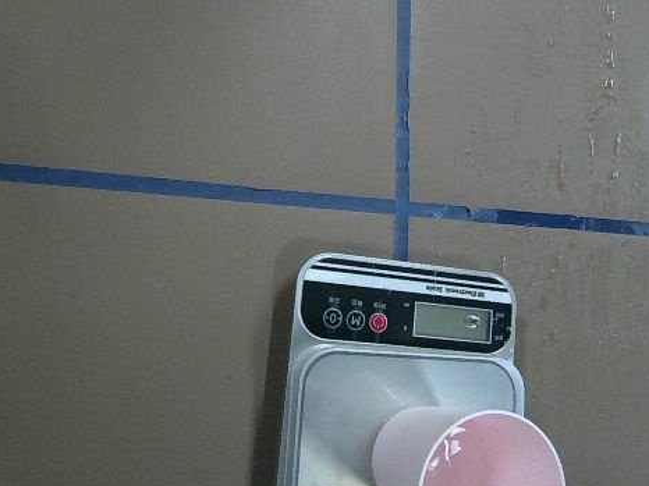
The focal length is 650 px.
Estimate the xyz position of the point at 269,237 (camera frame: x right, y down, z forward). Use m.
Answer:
(-0.034, -0.004, 0.401)

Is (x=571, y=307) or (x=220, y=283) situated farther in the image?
(x=571, y=307)

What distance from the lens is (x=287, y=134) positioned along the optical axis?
40.9cm

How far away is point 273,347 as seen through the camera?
1.301 feet

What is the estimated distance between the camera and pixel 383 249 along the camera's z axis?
423 mm

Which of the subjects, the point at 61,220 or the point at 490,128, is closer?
the point at 61,220

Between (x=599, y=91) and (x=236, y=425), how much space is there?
0.354 meters

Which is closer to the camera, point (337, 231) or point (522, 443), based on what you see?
point (522, 443)

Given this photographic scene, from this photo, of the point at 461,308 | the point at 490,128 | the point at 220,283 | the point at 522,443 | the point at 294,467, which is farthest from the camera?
the point at 490,128

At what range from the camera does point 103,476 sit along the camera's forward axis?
0.363 m

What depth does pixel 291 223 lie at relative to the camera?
0.406 metres

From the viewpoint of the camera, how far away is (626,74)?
1.615 ft

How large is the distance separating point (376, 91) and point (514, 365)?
0.208 metres

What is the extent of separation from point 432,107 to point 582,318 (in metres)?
0.184

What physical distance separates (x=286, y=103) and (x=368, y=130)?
57 mm

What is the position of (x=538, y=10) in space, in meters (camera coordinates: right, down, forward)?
(0.158, -0.172, 0.473)

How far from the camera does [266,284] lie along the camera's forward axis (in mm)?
398

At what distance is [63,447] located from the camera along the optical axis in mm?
358

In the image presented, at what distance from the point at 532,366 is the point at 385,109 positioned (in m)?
0.203

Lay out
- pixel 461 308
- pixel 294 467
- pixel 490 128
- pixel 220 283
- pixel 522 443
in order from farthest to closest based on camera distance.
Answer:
pixel 490 128 → pixel 461 308 → pixel 220 283 → pixel 294 467 → pixel 522 443

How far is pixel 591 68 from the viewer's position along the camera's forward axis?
0.483m

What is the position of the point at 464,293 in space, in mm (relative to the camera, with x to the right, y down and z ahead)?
(89, 32, 416)

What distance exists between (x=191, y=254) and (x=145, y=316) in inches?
1.75
